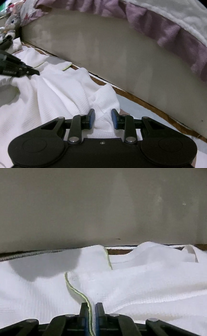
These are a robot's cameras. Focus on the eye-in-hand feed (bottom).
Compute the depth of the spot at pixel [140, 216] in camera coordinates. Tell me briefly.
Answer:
Approximately 23.9 cm.
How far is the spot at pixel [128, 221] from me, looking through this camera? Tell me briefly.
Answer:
About 24.0 cm.
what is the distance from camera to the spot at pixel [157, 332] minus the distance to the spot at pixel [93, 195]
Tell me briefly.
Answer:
-12.7 cm, approximately.
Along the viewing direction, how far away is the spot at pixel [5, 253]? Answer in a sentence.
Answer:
Its depth is about 22.7 cm.
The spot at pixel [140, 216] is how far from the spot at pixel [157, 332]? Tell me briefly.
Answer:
approx 18.1 cm
